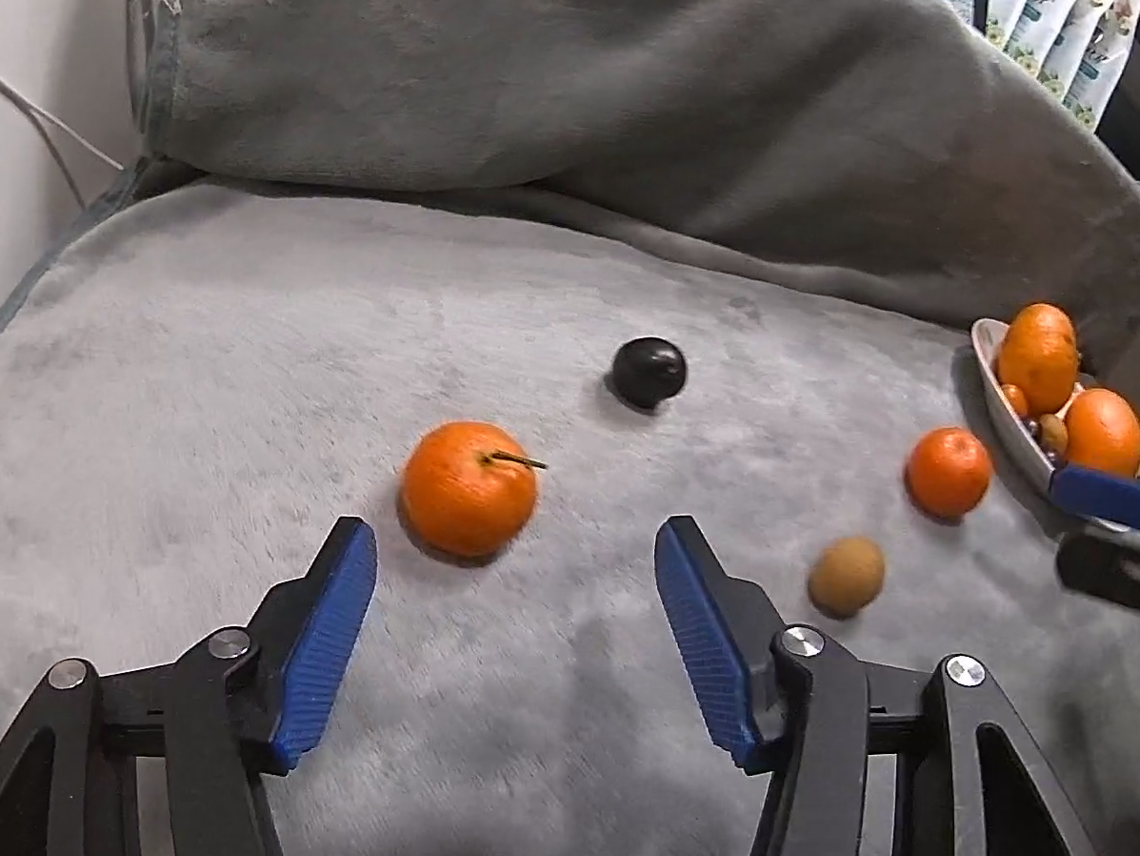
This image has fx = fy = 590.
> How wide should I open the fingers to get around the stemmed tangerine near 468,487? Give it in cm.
It's about 3.7 cm across.
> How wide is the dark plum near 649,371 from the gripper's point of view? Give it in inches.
Somewhere near 1.1 in.
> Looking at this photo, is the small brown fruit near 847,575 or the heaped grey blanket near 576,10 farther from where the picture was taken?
The heaped grey blanket is farther.
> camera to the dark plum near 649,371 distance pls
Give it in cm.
It's about 20.3 cm away.
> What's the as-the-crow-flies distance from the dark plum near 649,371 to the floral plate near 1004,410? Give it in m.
My estimate is 0.218 m.
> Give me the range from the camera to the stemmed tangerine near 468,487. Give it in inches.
Close to 5.8 in.
